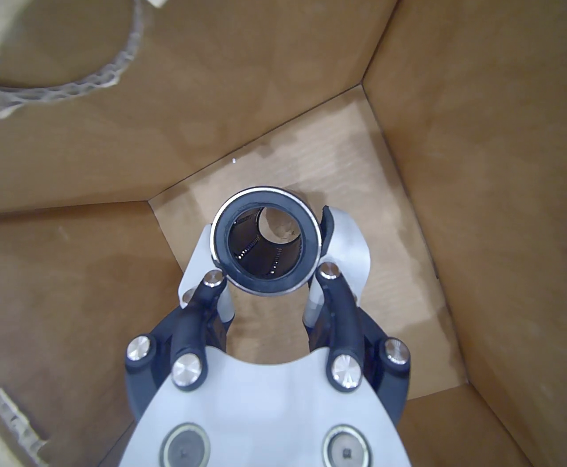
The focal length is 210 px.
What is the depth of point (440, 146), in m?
0.10
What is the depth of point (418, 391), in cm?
18.8
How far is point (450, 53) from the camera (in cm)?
7.0
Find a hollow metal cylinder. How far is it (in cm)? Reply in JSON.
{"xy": [276, 224], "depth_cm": 18.5}
